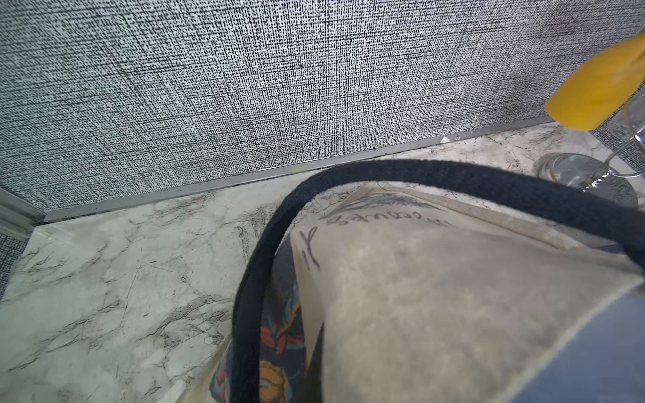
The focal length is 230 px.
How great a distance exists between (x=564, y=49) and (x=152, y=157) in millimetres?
775

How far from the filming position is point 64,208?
401mm

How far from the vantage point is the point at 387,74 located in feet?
1.23

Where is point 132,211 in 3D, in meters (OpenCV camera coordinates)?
(-0.340, 0.010, 0.387)

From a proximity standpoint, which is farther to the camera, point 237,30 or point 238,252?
point 238,252

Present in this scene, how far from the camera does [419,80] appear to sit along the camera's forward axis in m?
0.40

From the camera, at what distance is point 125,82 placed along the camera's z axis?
291mm

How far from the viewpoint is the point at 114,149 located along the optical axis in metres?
0.35

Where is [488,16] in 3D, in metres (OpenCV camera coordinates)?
(0.245, -0.273, 0.346)

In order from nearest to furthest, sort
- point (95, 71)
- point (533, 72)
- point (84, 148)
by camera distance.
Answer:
point (95, 71)
point (84, 148)
point (533, 72)

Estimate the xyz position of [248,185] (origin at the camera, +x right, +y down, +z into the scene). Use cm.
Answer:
(-15.0, -3.4, 41.8)

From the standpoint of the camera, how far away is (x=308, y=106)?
0.38 metres

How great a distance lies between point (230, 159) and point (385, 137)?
1.031ft

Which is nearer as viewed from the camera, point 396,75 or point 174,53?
point 174,53

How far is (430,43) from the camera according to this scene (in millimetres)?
355

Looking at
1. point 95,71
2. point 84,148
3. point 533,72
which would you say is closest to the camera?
point 95,71

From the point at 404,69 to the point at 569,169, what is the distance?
37.7 cm

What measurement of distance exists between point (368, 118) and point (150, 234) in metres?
0.42

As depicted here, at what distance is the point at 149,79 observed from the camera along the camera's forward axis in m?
0.29

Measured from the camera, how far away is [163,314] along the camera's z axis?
0.31 metres

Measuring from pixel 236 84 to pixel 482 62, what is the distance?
425 millimetres

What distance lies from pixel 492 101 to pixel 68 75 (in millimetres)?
702

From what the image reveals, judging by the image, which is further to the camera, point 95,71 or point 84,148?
point 84,148
